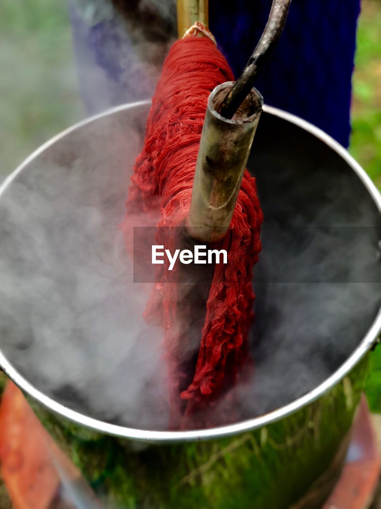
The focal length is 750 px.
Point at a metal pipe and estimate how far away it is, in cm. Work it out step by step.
Pixel: (221, 164)
Opposite edges: (203, 240), (233, 83)
Span in the image = √((233 − 203)² + (240 − 83)²) = 160 px
True span ≈ 14.9 cm
Distance = focal length × true span ÷ span in the image = 750 × 14.9 ÷ 160 = 69.8 cm
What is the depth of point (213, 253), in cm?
87.4
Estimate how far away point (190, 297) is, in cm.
93.8
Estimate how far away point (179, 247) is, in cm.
86.6
